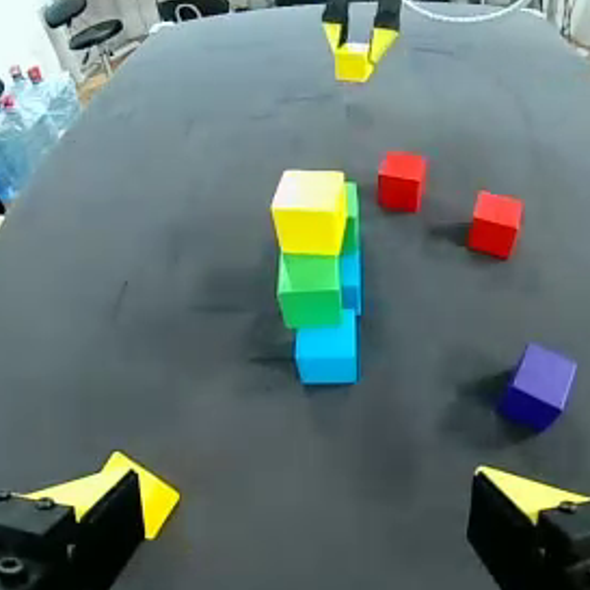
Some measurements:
Q: Could you tell me the width of the yellow cube seen at (x=310, y=199), in mm? Leave out the unit.
A: 33
Q: How wide is the green cube seen at (x=310, y=277) where the fingers would close on it, in mm? Leave out the unit.
A: 30
Q: Camera distance of the yellow cube seen at (x=310, y=199), in mm? Leave out the unit.
A: 208
Q: Camera-wise, the red cube seen at (x=495, y=221) or the blue cube seen at (x=323, y=351), which is closer?
A: blue cube
